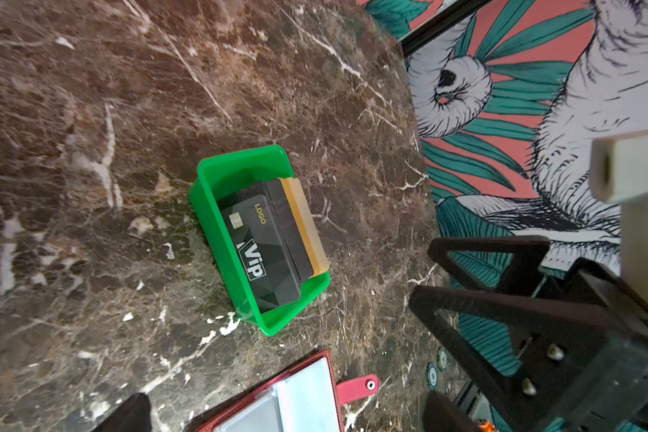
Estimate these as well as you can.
<question>What horizontal direction in the frame should the green tray located at (231, 171) be shifted so that it lines up with the gripper?</question>
<answer>right</answer>
<question>If the gripper moves 13in straight forward, do its fingertips undershoot the position level with the green tray located at (231, 171)?</question>
<answer>nope</answer>
